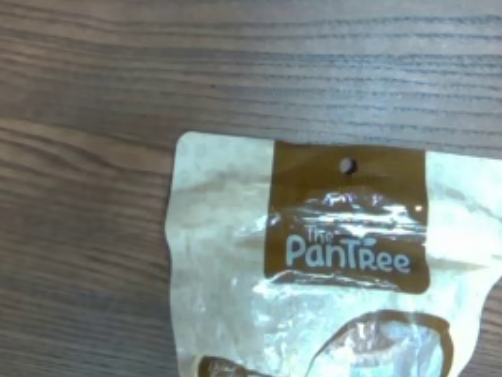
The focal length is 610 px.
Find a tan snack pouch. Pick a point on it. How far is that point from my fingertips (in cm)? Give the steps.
Where the fingertips would meet: pixel (262, 365), depth ≈ 9.5 cm
Tan snack pouch: pixel (347, 242), depth ≈ 26.0 cm
Ahead = object depth - fingertip depth = 26.0 - 9.5 = 16.5 cm
Right of the fingertips ≈ 3.5 cm
Down from the fingertips ≈ 0.6 cm
Distance = √(ahead² + right² + down²) = √(16.5² + 3.5² + 0.6²) = 16.9 cm
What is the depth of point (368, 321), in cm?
25.5
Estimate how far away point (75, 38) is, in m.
0.272
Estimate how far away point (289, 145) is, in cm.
27.7
